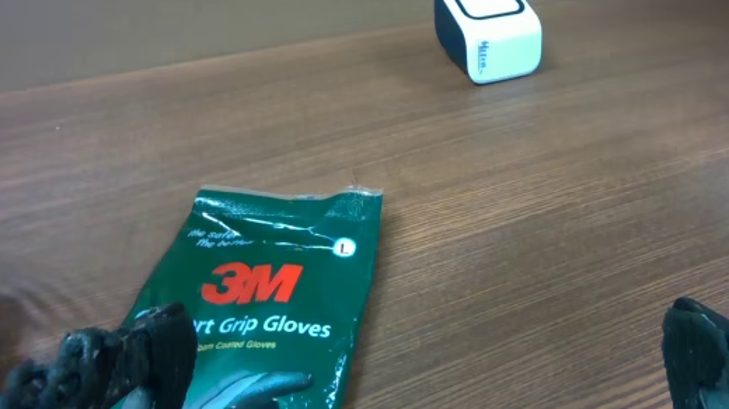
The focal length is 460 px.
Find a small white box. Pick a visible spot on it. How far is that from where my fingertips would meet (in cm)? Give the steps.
Where the fingertips would meet: pixel (428, 325), depth ≈ 9.5 cm
Small white box: pixel (488, 24), depth ≈ 46.1 cm
Forward = object depth - fingertip depth = 46.1 - 9.5 = 36.6 cm
Right of the fingertips ≈ 5.8 cm
Down from the fingertips ≈ -17.6 cm
Total distance = √(forward² + right² + down²) = √(36.6² + 5.8² + (-17.6)²) = 41.0 cm
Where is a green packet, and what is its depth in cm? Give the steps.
Location: (267, 264)
Opposite edges: (136, 301), (365, 301)
Apparent size = 365 - 136 = 229 px
Real size ≈ 13.5 cm
Distance from the camera = focal length × real size / apparent size = 460 × 13.5 / 229 = 27.1 cm
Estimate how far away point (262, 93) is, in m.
0.481
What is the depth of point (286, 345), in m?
0.235
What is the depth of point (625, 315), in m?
0.266
